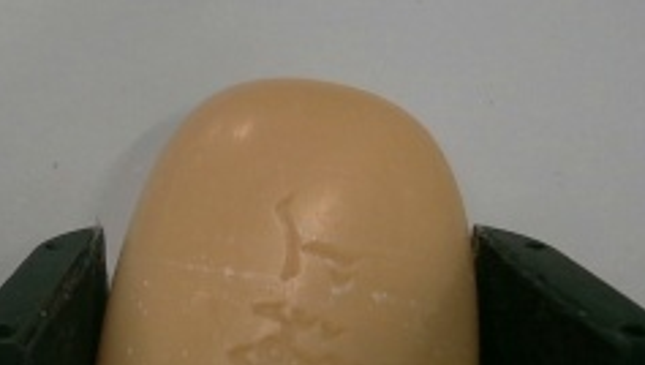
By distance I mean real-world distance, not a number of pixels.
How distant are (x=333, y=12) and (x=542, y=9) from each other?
0.052 metres

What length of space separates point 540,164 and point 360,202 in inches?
2.57

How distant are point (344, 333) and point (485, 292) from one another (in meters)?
0.028

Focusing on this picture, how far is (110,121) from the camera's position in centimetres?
12.4

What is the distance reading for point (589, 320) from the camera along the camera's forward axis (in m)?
0.074

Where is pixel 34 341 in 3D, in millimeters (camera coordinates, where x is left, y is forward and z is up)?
(32, 61, -18)

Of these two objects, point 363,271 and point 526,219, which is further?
point 526,219

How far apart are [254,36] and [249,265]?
0.255 feet

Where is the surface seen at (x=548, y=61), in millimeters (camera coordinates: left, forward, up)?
(-51, 151, 28)

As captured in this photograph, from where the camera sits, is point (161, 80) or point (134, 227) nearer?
point (134, 227)

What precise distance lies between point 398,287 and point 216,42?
0.269 ft

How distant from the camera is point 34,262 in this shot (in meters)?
0.077

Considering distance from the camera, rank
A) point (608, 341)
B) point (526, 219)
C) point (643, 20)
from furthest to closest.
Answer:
point (643, 20), point (526, 219), point (608, 341)

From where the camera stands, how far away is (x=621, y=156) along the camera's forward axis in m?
0.141

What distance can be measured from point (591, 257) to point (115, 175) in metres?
0.098

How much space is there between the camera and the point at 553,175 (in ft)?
0.444

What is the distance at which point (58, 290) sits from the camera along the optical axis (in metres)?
0.071

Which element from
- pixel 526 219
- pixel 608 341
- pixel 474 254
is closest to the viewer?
pixel 608 341

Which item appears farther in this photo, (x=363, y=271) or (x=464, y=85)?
(x=464, y=85)

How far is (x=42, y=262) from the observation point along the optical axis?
7.7cm

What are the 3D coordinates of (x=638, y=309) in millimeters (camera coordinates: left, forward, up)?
(-37, 76, -15)

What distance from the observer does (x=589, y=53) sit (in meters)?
0.154

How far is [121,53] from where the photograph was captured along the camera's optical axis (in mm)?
133
